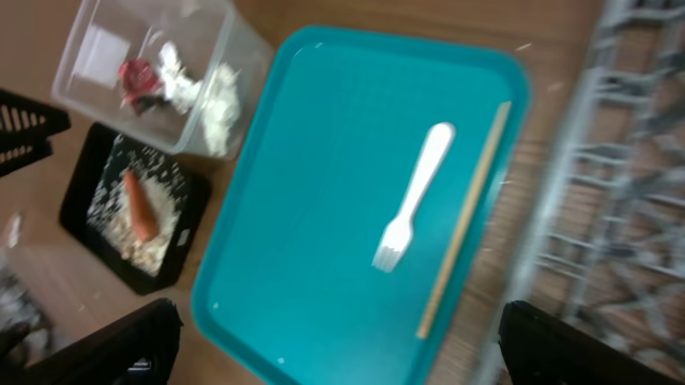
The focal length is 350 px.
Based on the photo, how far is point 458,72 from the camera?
0.358m

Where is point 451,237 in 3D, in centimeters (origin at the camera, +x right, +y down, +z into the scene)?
(10.9, 4.6, 33.8)

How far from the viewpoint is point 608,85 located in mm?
288

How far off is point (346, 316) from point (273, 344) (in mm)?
103

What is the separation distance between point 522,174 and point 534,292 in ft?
0.344

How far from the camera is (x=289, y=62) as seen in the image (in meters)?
0.451

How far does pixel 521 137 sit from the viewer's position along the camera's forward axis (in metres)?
0.323

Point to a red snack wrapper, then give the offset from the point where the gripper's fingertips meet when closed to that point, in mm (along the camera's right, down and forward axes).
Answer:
(136, 78), offset (-316, -210, 442)

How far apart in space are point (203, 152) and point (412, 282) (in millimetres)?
291

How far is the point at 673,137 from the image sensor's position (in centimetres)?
27.1

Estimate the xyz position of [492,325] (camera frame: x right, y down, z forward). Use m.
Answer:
(0.138, 0.121, 0.311)

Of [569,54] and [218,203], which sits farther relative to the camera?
[218,203]

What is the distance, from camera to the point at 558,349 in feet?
0.233

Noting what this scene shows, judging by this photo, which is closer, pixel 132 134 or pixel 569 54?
pixel 569 54

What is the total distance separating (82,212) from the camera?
0.593 meters

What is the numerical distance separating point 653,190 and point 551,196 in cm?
10.5

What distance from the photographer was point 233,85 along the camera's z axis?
419 millimetres

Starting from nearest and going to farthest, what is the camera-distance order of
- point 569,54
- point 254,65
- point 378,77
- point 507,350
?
point 507,350 < point 569,54 < point 378,77 < point 254,65
